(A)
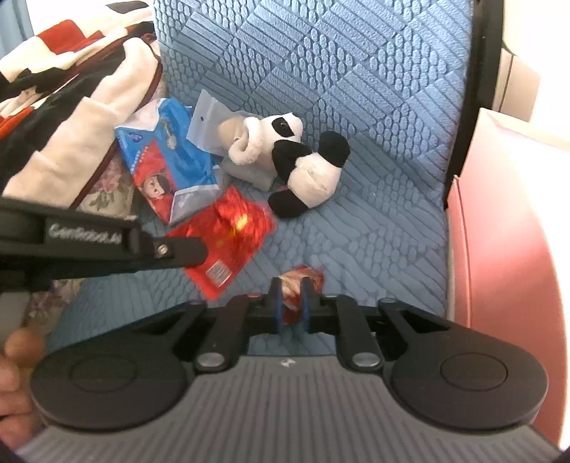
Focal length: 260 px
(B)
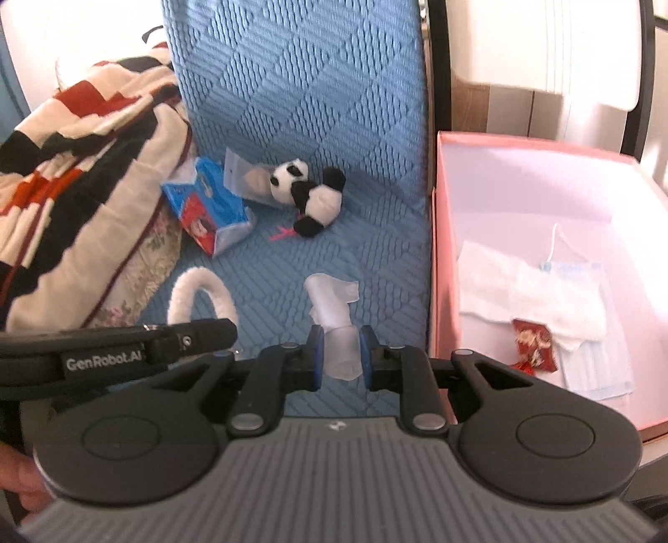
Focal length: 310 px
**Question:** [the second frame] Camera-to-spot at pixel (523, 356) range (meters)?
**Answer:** 0.224 m

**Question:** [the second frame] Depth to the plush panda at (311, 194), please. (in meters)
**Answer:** 0.400 m

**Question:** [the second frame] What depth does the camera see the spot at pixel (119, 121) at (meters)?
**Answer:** 0.374 m

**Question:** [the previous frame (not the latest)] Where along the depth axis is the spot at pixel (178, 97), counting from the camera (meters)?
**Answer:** 0.296 m

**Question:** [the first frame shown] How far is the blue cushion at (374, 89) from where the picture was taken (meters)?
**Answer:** 0.230 m

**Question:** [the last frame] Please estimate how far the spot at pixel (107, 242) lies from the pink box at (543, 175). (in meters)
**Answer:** 0.562 m

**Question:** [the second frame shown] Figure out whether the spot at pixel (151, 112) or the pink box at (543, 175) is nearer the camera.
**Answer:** the pink box at (543, 175)

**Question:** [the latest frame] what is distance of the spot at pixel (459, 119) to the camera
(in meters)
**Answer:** 0.760 m

